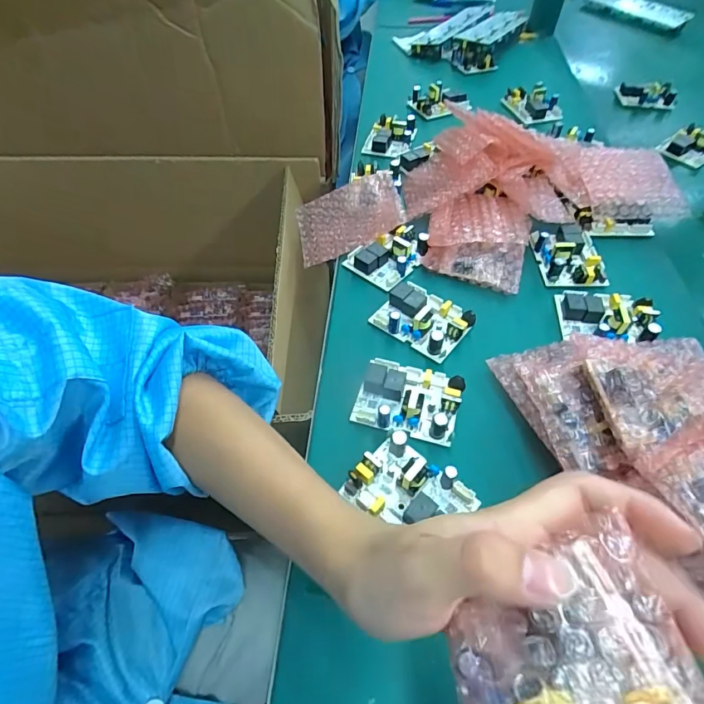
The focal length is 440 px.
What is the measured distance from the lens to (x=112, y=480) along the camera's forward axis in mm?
279

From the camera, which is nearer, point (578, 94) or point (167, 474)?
point (167, 474)

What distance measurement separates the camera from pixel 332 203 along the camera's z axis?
527 millimetres

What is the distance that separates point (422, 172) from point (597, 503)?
464 millimetres

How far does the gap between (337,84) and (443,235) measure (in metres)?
0.257

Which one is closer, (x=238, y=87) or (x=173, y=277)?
(x=238, y=87)

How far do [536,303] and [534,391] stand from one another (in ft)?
0.515

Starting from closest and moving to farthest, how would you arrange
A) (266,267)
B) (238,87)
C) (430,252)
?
(430,252), (238,87), (266,267)

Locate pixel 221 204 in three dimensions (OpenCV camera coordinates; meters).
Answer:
(-0.195, -0.220, 0.663)

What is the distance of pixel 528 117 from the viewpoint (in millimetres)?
646

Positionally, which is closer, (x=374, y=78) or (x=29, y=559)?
(x=29, y=559)

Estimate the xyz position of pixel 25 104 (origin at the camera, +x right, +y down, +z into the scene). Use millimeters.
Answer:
(-423, -320, 575)

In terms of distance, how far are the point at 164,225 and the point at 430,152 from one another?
41.8 centimetres

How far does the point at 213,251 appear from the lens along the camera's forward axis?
2.398 feet

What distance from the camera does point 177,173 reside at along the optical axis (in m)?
0.622

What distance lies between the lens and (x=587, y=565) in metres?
0.162

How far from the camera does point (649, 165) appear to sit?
1.663ft

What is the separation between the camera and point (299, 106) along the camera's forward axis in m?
0.628

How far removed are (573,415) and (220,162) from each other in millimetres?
548

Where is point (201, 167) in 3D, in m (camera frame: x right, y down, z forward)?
(-0.209, -0.255, 0.614)

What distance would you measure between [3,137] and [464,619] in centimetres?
77.8

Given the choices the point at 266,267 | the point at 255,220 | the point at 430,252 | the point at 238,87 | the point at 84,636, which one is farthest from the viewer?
the point at 266,267

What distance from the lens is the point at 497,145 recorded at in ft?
1.573
